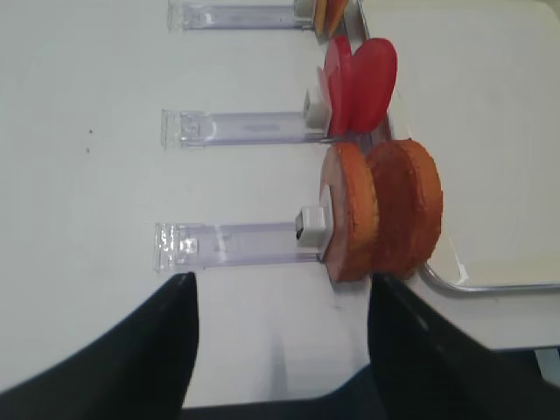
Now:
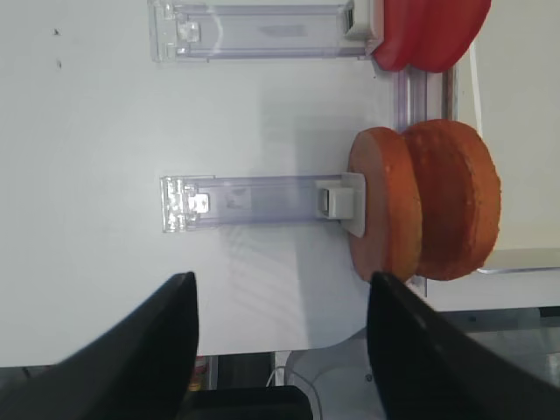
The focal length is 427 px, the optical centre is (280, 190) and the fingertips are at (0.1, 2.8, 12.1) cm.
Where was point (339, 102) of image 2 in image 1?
[309, 170]
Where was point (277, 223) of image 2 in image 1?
[261, 265]
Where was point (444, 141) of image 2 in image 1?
[392, 153]
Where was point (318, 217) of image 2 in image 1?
[298, 253]
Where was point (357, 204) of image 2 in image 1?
[326, 216]
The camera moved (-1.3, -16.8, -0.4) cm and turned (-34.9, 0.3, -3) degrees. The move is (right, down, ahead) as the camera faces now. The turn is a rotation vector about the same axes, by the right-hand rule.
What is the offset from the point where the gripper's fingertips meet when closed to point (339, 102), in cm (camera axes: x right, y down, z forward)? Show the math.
In image 1: (309, 170)
Lens distortion: small
Corrected for the turn = (309, 170) rotated by (34.9, -0.3, 3) degrees = (323, -136)
Shift in y = -136 - 102 = -238 px
Pixels from centre = -136 - 190 = -326 px
Depth = (focal length * move down - pixels from centre * move ahead) / shift = (427 * (-16.8) - (-326) * (-0.4)) / (-238) = (-7173.6 - 130.4) / (-238) = -7304 / (-238) = 30.7 cm
Right of the camera = (x - centre x) * depth / focal length = (339 - 280) * 30.7 / 427 = 4.2 cm
Down from the camera = (y - centre y) * depth / focal length = (102 - 190) * 30.7 / 427 = -6.3 cm
Offset = (right, down, depth) - fingertips = (4.2, -6.3, 30.7) - (0.1, 2.8, 12.1) = (4.1, -9.1, 18.6) cm
Between the fingers? no
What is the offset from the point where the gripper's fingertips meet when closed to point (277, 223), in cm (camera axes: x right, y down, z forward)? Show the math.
In image 1: (261, 265)
Lens distortion: small
Corrected for the turn = (261, 265) rotated by (34.9, -0.3, 3) degrees = (260, -10)
Shift in y = -10 - 223 = -233 px
Pixels from centre = -10 - 190 = -200 px
Depth = (focal length * move down - pixels from centre * move ahead) / shift = (427 * (-16.8) - (-200) * (-0.4)) / (-233) = (-7173.6 - 80) / (-233) = -7253.6 / (-233) = 31.1 cm
Right of the camera = (x - centre x) * depth / focal length = (277 - 280) * 31.1 / 427 = -0.2 cm
Down from the camera = (y - centre y) * depth / focal length = (223 - 190) * 31.1 / 427 = 2.4 cm
Offset = (right, down, depth) - fingertips = (-0.2, 2.4, 31.1) - (0.1, 2.8, 12.1) = (-0.3, -0.4, 19.0) cm
Between the fingers? no
